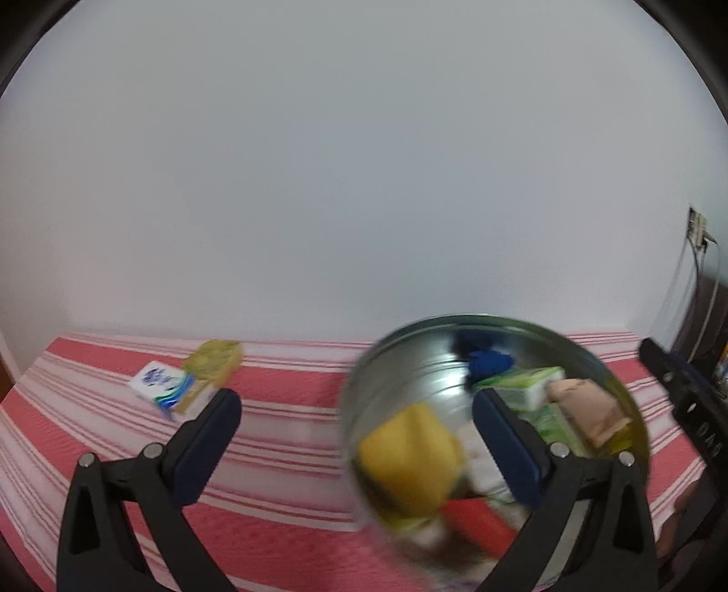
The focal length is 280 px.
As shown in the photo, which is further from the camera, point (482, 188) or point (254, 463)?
point (482, 188)

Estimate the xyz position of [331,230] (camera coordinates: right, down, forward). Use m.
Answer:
(-0.027, -0.084, 0.287)

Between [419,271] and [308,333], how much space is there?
0.15 metres

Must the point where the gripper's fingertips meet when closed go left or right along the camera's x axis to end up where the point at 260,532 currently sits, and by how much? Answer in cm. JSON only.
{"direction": "left", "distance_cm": 6.6}

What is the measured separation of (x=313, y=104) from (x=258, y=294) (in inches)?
8.80

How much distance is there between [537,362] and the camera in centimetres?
25.1

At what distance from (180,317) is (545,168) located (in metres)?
0.51

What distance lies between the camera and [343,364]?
0.30 metres

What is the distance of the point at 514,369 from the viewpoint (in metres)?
0.25

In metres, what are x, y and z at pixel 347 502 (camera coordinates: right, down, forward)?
(-0.007, 0.135, 0.163)

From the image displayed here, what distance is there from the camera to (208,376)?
254 millimetres

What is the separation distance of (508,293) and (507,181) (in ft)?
0.46

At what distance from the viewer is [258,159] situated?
249mm

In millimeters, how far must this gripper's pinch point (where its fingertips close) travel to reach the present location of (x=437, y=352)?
143

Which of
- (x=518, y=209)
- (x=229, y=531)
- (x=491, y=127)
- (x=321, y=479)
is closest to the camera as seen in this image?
(x=229, y=531)

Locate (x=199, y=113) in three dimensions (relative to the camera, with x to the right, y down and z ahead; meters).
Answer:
(-0.176, -0.217, 0.215)

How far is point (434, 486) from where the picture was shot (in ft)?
0.44

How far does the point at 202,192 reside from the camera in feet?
0.86

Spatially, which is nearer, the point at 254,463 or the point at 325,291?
the point at 254,463

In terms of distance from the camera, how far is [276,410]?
0.781 ft

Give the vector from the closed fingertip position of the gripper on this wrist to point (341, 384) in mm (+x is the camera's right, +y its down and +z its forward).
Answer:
(-17, 39, 143)

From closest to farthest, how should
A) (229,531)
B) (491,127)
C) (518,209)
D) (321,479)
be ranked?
(229,531), (321,479), (491,127), (518,209)

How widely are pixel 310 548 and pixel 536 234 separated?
15.03 inches

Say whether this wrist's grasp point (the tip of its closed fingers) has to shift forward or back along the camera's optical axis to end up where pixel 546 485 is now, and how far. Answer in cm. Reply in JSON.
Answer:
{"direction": "back", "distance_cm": 7.8}

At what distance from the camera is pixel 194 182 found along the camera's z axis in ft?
0.84

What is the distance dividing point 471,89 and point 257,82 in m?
0.22

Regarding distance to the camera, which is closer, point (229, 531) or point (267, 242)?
point (229, 531)
